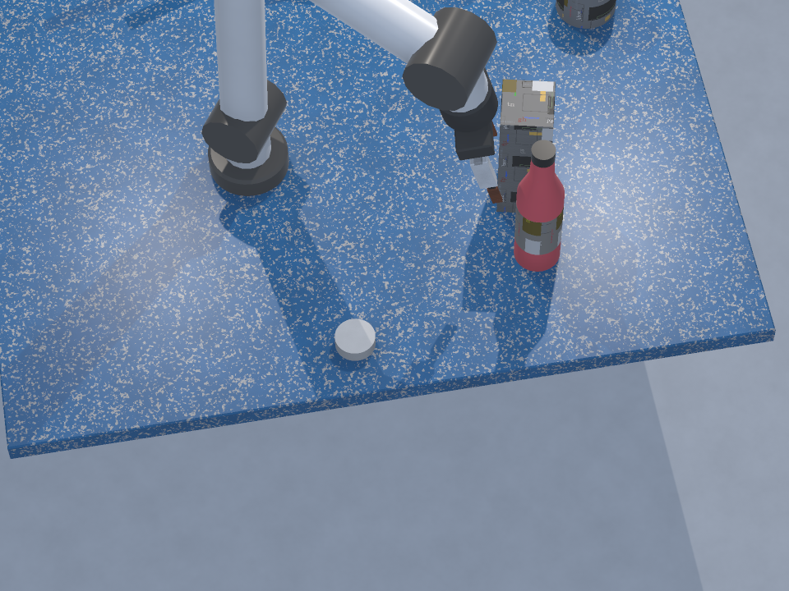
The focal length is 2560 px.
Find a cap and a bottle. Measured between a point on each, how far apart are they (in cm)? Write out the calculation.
Cap: pixel (355, 339), depth ~ 322.9 cm
Bottle: pixel (539, 212), depth ~ 318.3 cm
Gap in the image plane ~ 28.0 cm
Depth gap = 322.9 - 318.3 = 4.6 cm
Distance = sqrt(gap in the image plane**2 + depth gap**2) = sqrt(28.0**2 + 4.6**2) = 28.4 cm
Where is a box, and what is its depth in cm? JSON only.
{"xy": [522, 132], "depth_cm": 319.4}
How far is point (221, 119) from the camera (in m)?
3.256
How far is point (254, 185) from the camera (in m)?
3.345
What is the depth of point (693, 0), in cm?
449.2
